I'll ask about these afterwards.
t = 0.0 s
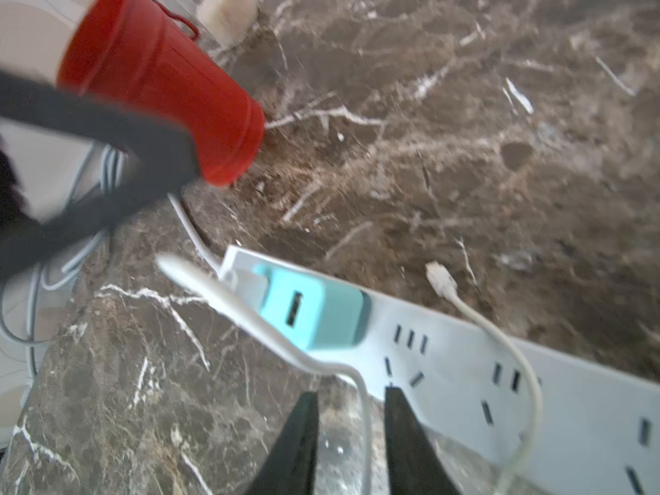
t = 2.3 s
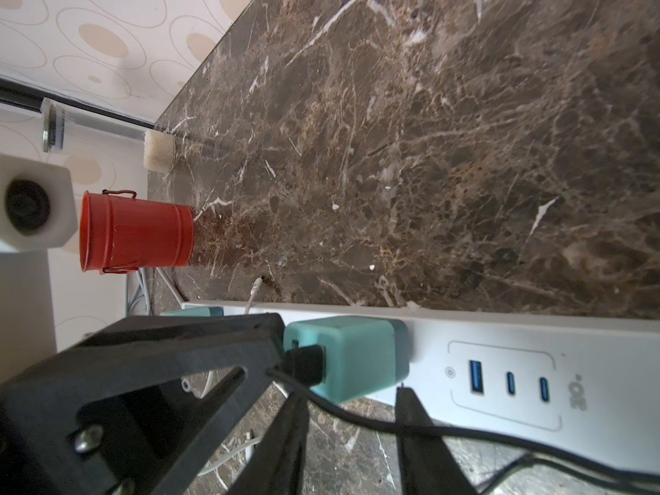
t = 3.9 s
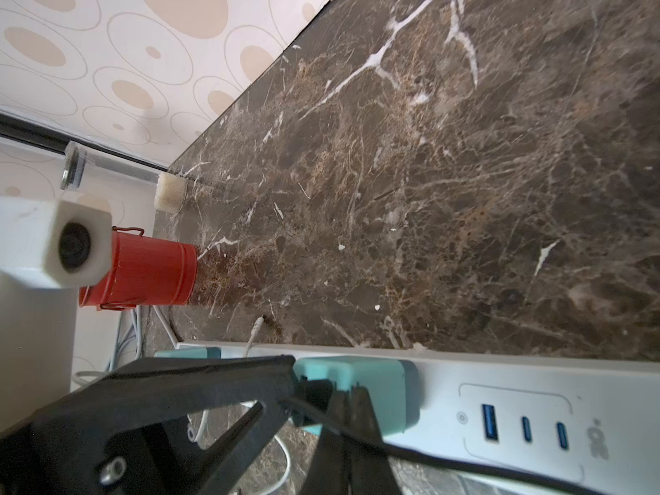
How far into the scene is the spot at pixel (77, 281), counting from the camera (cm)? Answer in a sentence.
The camera's distance to the spot at pixel (77, 281) comes out to 12.2 cm.
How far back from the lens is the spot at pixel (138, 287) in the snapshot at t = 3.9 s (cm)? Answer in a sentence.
The spot at pixel (138, 287) in the snapshot at t = 3.9 s sits 38.6 cm from the camera.
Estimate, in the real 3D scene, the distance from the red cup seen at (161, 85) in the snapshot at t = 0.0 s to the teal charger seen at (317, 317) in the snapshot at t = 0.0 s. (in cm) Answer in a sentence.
The distance from the red cup seen at (161, 85) in the snapshot at t = 0.0 s to the teal charger seen at (317, 317) in the snapshot at t = 0.0 s is 19.3 cm.
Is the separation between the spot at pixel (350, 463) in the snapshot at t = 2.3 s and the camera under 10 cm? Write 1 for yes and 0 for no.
0
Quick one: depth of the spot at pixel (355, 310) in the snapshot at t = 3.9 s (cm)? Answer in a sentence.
The camera sees the spot at pixel (355, 310) in the snapshot at t = 3.9 s at a depth of 20.5 cm.
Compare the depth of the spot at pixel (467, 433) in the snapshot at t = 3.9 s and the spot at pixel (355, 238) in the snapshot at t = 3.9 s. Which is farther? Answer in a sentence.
Of the spot at pixel (467, 433) in the snapshot at t = 3.9 s and the spot at pixel (355, 238) in the snapshot at t = 3.9 s, the camera is farther from the spot at pixel (355, 238) in the snapshot at t = 3.9 s.
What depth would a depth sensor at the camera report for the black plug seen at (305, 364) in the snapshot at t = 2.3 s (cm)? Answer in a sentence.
The black plug seen at (305, 364) in the snapshot at t = 2.3 s is at a depth of 10.7 cm.
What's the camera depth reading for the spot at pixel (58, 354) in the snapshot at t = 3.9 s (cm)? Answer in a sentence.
The spot at pixel (58, 354) in the snapshot at t = 3.9 s lies at roughly 13.0 cm from the camera.
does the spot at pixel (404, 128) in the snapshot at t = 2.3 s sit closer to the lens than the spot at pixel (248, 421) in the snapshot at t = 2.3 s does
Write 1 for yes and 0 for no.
1
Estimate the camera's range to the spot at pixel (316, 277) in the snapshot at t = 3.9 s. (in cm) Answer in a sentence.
In camera coordinates, the spot at pixel (316, 277) in the snapshot at t = 3.9 s has a depth of 24.0 cm.
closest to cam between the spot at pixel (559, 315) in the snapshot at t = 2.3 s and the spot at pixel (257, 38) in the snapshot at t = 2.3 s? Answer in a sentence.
Comparing the spot at pixel (559, 315) in the snapshot at t = 2.3 s with the spot at pixel (257, 38) in the snapshot at t = 2.3 s, the nearer to the camera is the spot at pixel (559, 315) in the snapshot at t = 2.3 s.
